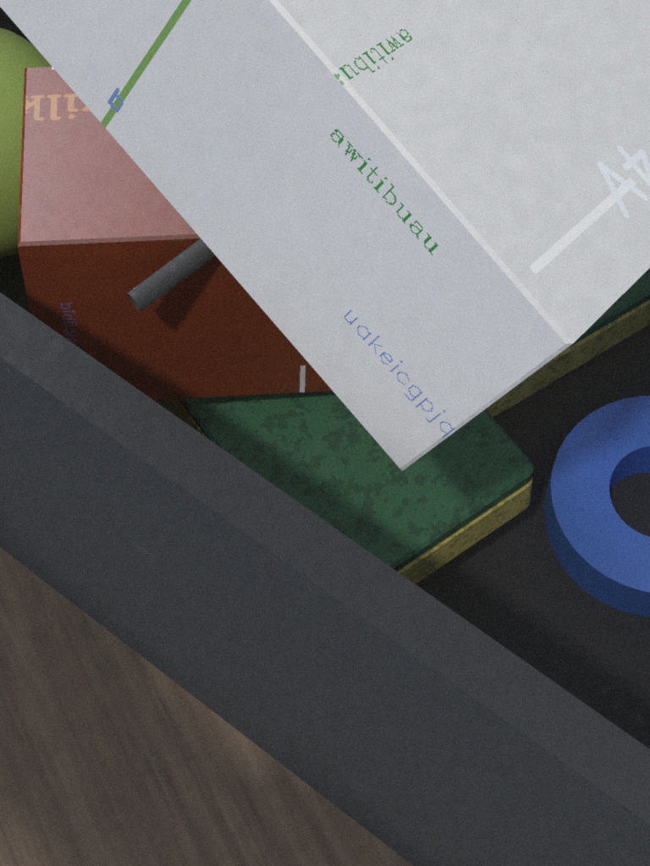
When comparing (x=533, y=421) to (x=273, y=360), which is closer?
(x=273, y=360)

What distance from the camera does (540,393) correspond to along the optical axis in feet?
1.700

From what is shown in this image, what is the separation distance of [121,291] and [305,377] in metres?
0.064

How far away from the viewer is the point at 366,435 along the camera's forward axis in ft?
1.489

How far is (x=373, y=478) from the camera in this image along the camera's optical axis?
447 mm

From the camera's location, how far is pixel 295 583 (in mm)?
317

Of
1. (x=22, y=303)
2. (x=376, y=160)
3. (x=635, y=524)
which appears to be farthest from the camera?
(x=22, y=303)

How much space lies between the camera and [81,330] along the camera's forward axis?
41.9 centimetres

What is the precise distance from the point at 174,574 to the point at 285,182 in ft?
0.385

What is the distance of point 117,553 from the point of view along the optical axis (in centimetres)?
40.0

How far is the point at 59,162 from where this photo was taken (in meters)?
0.407

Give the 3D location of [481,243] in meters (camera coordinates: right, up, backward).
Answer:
(0.028, 0.034, -0.278)

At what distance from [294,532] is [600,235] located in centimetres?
8.4

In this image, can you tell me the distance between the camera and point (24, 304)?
1.768ft

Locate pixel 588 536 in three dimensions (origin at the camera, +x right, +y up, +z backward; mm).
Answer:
(80, -32, -473)

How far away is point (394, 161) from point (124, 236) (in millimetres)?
129

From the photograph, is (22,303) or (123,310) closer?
(123,310)

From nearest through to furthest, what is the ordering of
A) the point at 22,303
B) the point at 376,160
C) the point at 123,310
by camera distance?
1. the point at 376,160
2. the point at 123,310
3. the point at 22,303

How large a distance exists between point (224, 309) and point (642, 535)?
0.492ft

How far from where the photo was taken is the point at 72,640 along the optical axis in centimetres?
48.4

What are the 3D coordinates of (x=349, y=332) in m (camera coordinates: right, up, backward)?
(0.005, 0.020, -0.310)

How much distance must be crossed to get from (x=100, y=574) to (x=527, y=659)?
0.442 ft

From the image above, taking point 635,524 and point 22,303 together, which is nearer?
point 635,524
